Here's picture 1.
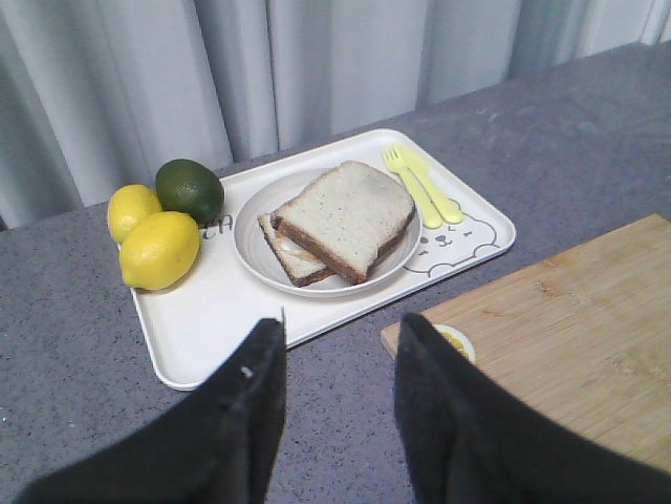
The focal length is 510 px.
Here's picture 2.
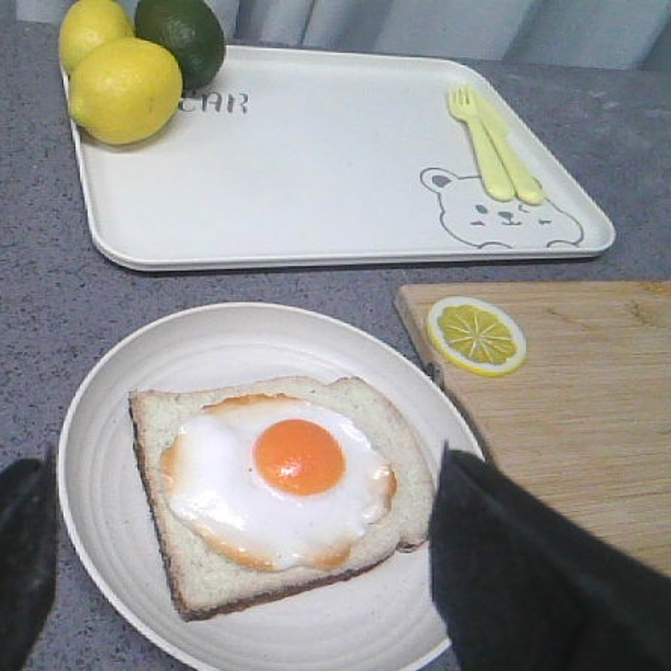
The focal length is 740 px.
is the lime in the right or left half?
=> Left
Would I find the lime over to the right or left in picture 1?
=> Left
